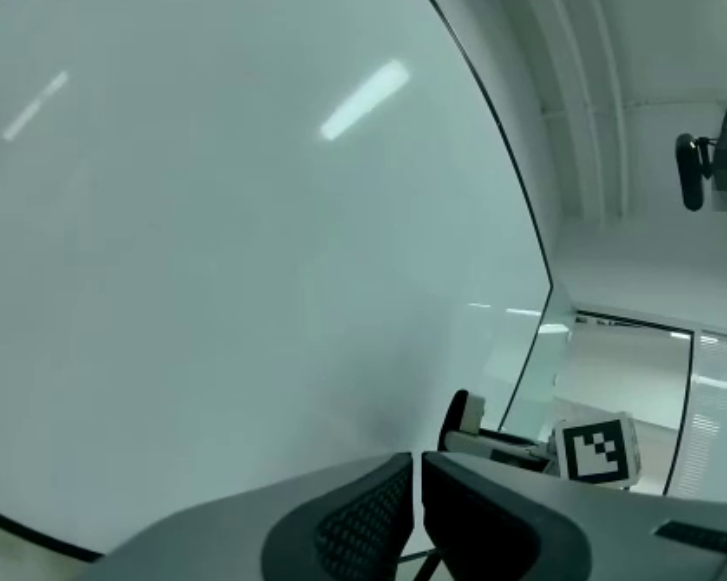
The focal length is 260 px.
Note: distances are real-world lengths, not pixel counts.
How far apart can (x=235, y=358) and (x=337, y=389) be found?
123mm

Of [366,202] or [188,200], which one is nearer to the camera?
[188,200]

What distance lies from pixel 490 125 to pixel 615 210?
8.338 feet

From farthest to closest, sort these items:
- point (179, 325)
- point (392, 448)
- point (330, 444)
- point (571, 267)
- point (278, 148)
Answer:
point (571, 267)
point (392, 448)
point (330, 444)
point (278, 148)
point (179, 325)

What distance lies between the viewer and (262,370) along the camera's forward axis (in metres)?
0.25

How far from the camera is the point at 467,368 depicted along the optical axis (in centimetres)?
46.6

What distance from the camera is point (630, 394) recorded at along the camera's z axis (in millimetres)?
2038

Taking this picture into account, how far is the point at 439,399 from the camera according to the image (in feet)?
1.37

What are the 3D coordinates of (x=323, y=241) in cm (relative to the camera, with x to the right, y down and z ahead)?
(-4.2, -5.1, 28.0)

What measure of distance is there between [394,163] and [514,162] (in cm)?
38.8

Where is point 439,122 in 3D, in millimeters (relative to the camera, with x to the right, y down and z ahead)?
(109, -268, 372)

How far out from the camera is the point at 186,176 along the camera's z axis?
0.20 meters

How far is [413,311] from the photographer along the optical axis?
36.4 cm

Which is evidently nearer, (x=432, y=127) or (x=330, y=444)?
(x=330, y=444)

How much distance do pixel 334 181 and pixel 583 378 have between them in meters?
3.80

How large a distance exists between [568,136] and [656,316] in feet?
5.37

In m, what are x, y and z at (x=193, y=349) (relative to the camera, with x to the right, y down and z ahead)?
(-0.149, 0.046, 0.211)

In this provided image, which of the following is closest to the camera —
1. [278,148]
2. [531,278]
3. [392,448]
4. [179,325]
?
[179,325]

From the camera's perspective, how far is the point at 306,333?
0.896ft

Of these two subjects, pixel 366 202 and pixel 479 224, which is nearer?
pixel 366 202

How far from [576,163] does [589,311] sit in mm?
1253

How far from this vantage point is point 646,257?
146.3cm

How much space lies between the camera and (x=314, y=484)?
72 millimetres
